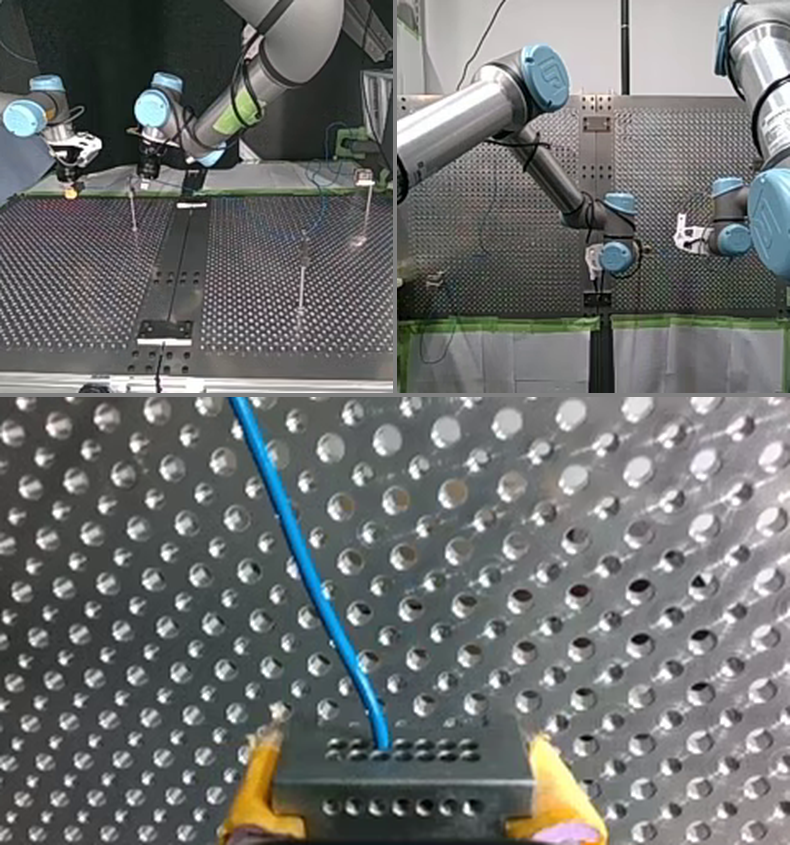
### is the camera less than 9 inches away from the black connector @ <402, 761>
Yes

### From this vantage point, how far off is the spot at pixel <541, 480>? (in inches)
9.6 inches

### Tell me how far into the scene the spot at pixel <278, 412> sits, measured from the camera. (in inches)
9.9 inches

### Which is the more distant of the spot at pixel <750, 687> and the spot at pixel <116, 646>?
The spot at pixel <116, 646>

### how about the spot at pixel <716, 740>, is it farther than 4 inches from the camera
Yes

### Please report the distance between the lens and the spot at pixel <379, 617>. (in inches)
10.7 inches

### How far back from the lens is the spot at pixel <121, 453>? (in inches)
10.5 inches

